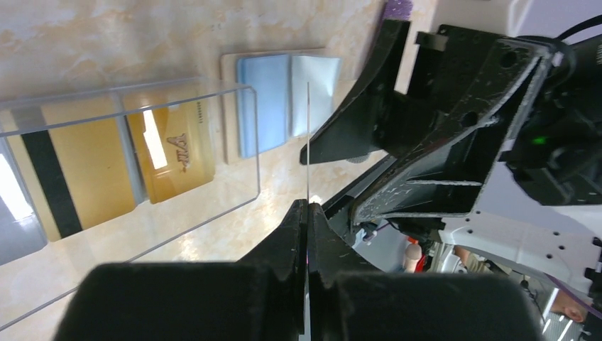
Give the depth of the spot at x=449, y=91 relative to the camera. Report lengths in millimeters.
It's about 198 millimeters away.

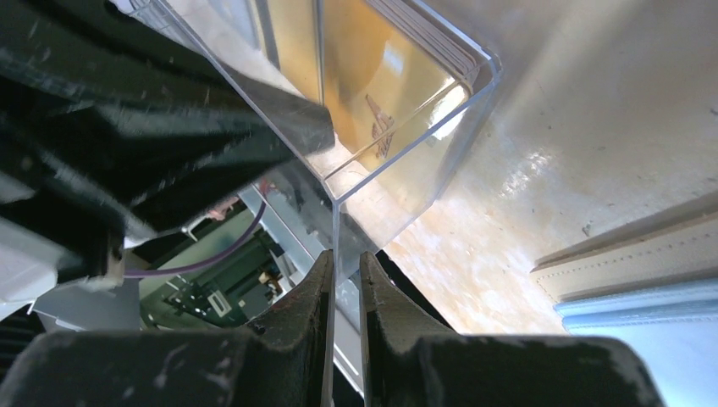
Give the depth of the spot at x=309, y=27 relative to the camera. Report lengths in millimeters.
It's about 153 millimeters away.

